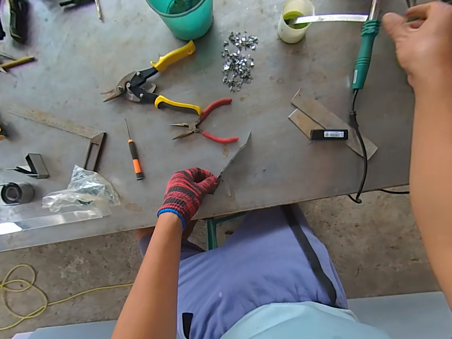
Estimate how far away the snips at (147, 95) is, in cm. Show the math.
Opposite edges: (104, 101), (193, 42)
True span parallel to the image plane ~ 24.3 cm
Span in the image = sqrt((193 - 104)**2 + (101 - 42)**2) = 107 px
Focal length ~ 210 px
Distance = focal length * true span / span in the image = 210 * 24.3 / 107 = 47.7 cm
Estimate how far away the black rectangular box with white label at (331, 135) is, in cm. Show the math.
Opposite edges: (310, 134), (348, 134)
True span parallel to the image plane ~ 8.5 cm
Span in the image = 348 - 310 = 38 px
Distance = focal length * true span / span in the image = 210 * 8.5 / 38 = 47.0 cm
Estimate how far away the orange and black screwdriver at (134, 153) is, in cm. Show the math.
Opposite edges: (125, 119), (140, 180)
True span parallel to the image plane ~ 14.6 cm
Span in the image = sqrt((140 - 125)**2 + (180 - 119)**2) = 63 px
Distance = focal length * true span / span in the image = 210 * 14.6 / 63 = 48.7 cm
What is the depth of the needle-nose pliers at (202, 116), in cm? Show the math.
Opposite edges: (172, 138), (239, 138)
True span parallel to the image plane ~ 15.2 cm
Span in the image = 239 - 172 = 67 px
Distance = focal length * true span / span in the image = 210 * 15.2 / 67 = 47.6 cm
